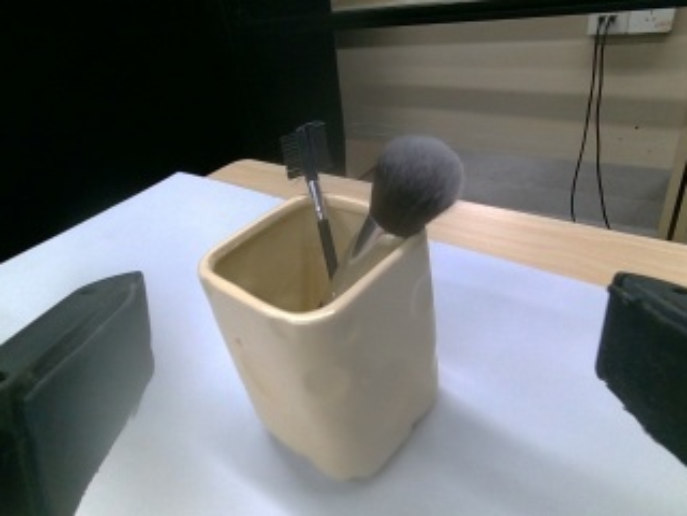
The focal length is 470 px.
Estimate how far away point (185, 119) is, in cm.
107.9
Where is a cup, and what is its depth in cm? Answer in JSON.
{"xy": [338, 355], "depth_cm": 17.2}
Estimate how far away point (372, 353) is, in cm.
18.5
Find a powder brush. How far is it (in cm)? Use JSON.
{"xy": [417, 185], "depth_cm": 17.2}
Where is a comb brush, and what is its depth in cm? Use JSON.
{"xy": [305, 151], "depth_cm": 23.1}
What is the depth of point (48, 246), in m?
0.513
